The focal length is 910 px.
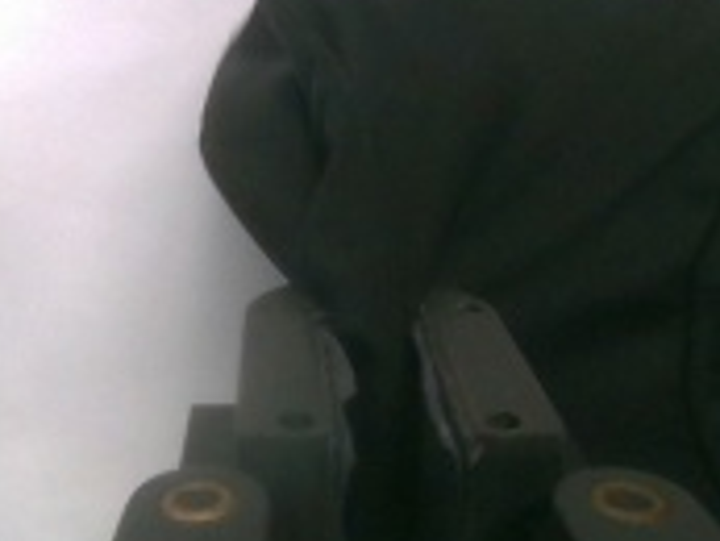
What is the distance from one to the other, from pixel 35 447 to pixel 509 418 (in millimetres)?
95

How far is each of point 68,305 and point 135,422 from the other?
0.079ft

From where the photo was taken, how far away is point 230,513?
7.0 cm

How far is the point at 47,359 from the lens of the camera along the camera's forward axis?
152 millimetres

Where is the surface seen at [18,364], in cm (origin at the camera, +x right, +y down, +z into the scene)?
(-5.9, 1.6, 15.0)

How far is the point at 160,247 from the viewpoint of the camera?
0.541 feet

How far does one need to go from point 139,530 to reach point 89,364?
0.092 m

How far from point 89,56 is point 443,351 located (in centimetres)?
11.3

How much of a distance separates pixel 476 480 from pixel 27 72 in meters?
0.130

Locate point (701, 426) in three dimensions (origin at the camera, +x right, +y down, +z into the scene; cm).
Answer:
(6.1, 2.8, 16.8)

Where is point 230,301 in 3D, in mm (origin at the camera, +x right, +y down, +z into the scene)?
(-24, 6, 166)

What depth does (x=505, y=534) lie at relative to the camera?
7.7 cm

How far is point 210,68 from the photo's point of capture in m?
0.181

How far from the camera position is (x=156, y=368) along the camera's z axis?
0.515ft

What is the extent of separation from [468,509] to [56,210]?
111 millimetres

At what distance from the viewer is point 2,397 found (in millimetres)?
147

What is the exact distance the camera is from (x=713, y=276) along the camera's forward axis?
0.174 m

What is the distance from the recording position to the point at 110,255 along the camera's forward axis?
162 millimetres
